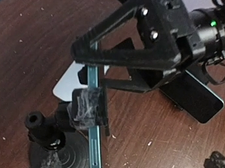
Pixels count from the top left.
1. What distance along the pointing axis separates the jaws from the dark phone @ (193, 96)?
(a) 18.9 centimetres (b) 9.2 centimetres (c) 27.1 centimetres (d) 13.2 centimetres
(c)
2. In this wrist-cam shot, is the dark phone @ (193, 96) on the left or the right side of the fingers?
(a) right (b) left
(a)
